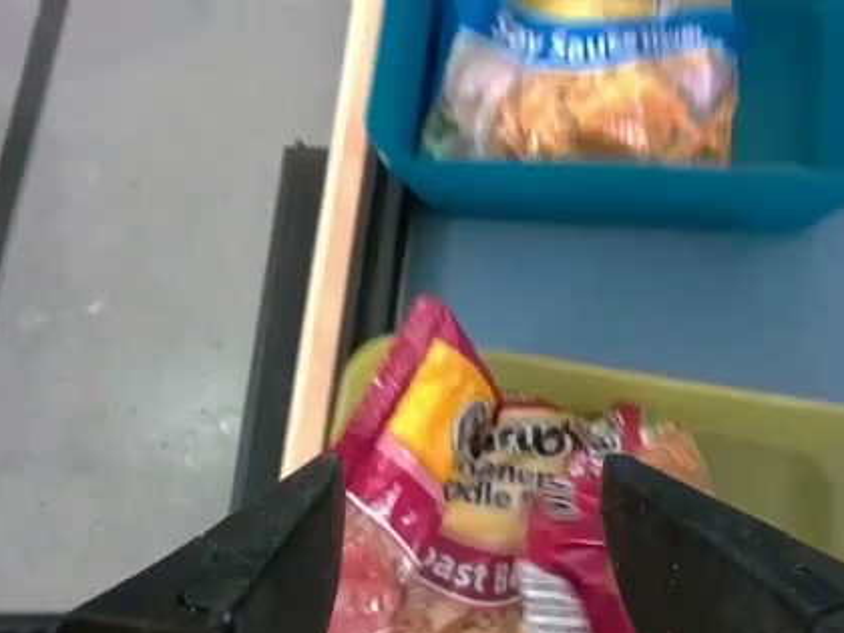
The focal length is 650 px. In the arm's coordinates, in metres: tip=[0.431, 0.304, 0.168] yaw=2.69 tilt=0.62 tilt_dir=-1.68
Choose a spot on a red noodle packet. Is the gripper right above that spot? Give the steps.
Red noodle packet: pixel (493, 543)
Spot straight below the gripper: (524, 498)
Error right in the image ≈ -0.010 m
Error up in the image ≈ -0.014 m
Image right, in the arm's axes = (cos(yaw), sin(yaw)) = (cos(2.69), sin(2.69)) = (-0.900, 0.436)
Image up, in the arm's axes = (-sin(yaw), cos(yaw)) = (-0.436, -0.900)
Move = error right * image right + error up * image up = -0.010 * (-0.900, 0.436) + (-0.014) * (-0.436, -0.900) = (0.015, 0.008) m
Target = tip + move = (0.431, 0.304) + (0.015, 0.008) = (0.446, 0.312) m
Length of the move = sqrt(0.015^2 + 0.008^2) = 0.017 m
Lined up (within 0.02 m)? 0.017 < 0.02, so yes
